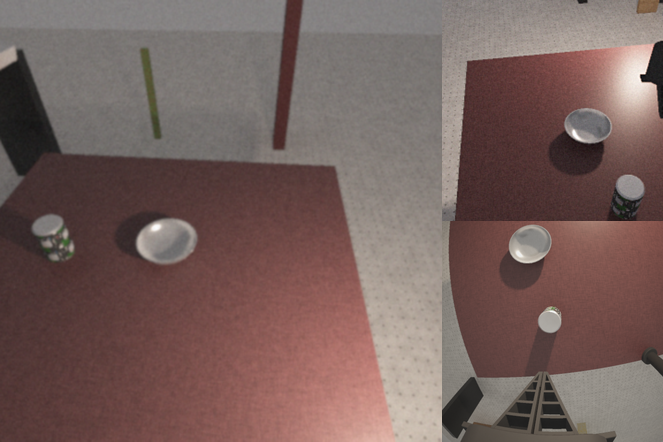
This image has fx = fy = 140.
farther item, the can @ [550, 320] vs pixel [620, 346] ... pixel [620, 346]
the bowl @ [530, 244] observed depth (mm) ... 445
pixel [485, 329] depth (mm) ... 562
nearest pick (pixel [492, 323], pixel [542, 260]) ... pixel [542, 260]
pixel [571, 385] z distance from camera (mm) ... 1524
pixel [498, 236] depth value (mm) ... 440
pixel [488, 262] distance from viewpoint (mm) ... 476
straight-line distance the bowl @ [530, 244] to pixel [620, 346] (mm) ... 572
